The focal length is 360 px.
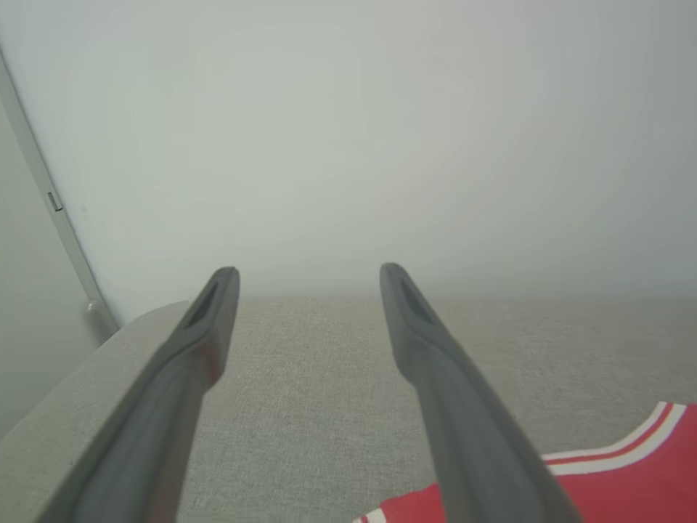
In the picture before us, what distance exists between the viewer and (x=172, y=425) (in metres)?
0.063

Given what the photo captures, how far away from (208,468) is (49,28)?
2.140 ft

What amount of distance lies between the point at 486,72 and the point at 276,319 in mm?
408

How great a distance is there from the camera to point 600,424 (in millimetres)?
248

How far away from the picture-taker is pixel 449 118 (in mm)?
486

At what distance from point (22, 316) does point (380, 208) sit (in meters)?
0.607

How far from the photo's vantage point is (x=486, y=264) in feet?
1.875

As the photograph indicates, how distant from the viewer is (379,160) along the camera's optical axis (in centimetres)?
52.0

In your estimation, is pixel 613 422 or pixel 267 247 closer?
pixel 613 422

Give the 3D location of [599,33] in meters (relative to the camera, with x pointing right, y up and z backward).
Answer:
(0.305, 0.277, -0.426)

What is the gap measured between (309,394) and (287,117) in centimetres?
38.8

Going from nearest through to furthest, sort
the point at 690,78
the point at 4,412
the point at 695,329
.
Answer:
1. the point at 695,329
2. the point at 690,78
3. the point at 4,412

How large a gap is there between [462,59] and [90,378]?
1.854 ft

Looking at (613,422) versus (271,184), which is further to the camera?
(271,184)

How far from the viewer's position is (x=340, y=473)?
0.230m

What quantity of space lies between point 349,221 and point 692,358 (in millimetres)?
415

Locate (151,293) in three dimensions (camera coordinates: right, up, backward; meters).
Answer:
(-0.392, -0.064, -0.683)

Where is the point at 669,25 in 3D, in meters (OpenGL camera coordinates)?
(0.385, 0.283, -0.414)

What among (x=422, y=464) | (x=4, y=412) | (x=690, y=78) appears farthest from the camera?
(x=4, y=412)

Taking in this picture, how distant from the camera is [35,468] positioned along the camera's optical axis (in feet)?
0.810

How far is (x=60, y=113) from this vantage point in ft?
1.753

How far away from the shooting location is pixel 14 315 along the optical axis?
0.522 metres
